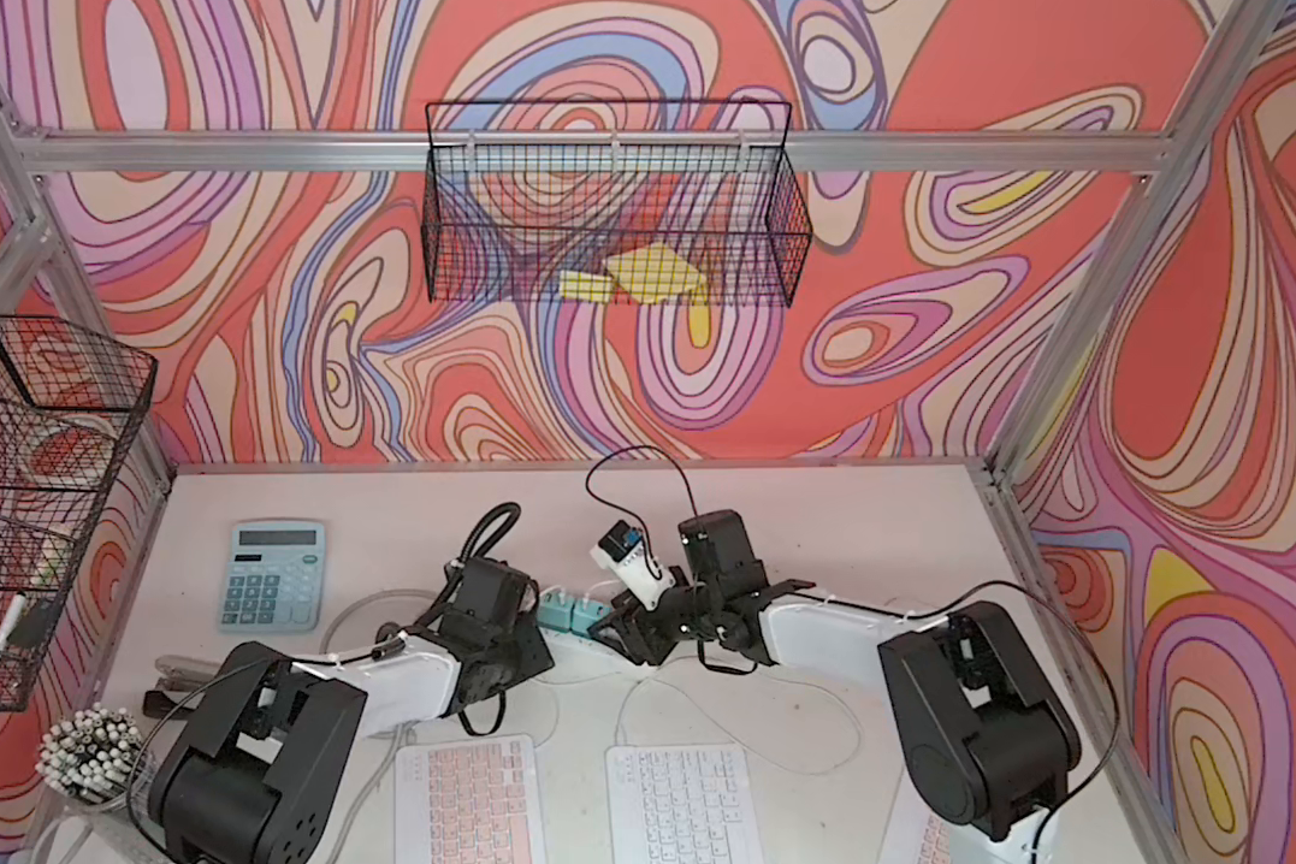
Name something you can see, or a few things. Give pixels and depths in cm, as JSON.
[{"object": "yellow sticky notes", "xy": [656, 270], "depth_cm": 92.6}]
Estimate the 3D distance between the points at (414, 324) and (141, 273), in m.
0.32
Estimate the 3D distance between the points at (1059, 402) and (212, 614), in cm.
110.8
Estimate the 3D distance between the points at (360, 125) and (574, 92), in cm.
22.5
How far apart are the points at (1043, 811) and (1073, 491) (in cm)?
67.6
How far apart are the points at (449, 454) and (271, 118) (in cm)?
48.9
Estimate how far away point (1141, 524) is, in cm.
98.7
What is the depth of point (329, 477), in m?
1.25
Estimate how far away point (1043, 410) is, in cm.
117.5
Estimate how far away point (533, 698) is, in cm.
99.0
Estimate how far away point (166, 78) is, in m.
0.88
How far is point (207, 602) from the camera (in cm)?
108.4
